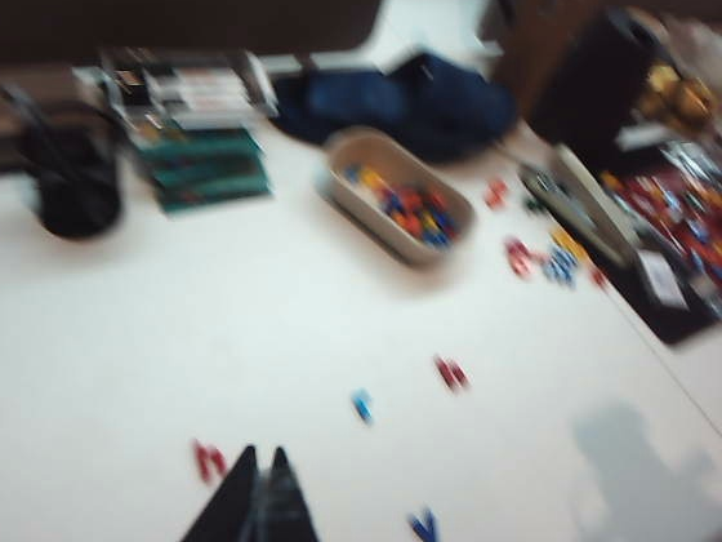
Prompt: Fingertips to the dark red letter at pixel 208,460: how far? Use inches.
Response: Distance is 16.7 inches.

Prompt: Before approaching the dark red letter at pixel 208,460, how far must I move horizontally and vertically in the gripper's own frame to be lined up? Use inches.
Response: It's 3.4 inches left and 12.5 inches down in the gripper's frame.

